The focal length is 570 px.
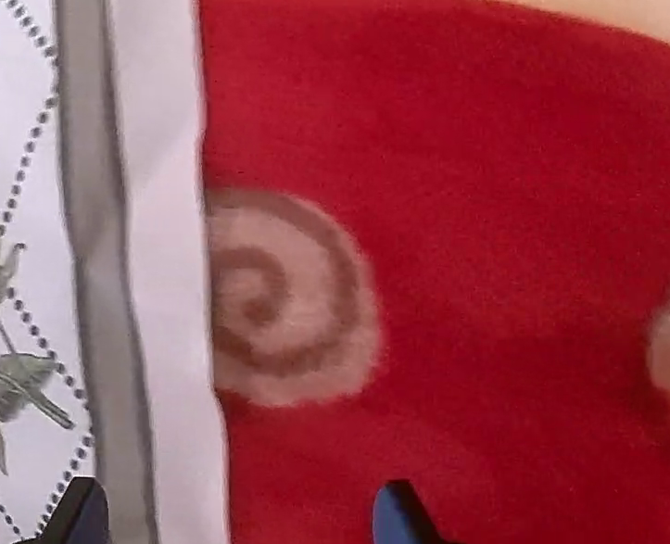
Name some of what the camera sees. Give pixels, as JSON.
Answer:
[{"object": "red blanket", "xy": [567, 290]}]

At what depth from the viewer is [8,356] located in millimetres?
154

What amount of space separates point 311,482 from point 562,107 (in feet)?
0.35

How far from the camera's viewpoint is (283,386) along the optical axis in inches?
5.36

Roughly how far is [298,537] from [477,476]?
0.168 ft

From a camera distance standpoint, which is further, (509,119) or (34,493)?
(34,493)

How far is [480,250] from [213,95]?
6.9 cm

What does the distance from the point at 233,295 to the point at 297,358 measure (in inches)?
0.85

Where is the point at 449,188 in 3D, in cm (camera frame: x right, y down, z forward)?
(2.4, -1.8, 11.8)

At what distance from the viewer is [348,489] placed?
13.7 centimetres

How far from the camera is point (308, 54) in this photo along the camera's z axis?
0.392 ft

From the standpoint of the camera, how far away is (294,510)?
0.14 meters

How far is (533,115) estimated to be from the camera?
0.11m

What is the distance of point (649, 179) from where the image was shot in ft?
0.35

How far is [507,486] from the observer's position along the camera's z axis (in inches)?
5.00

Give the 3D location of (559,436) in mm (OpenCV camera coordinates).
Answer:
(54, 37, 122)
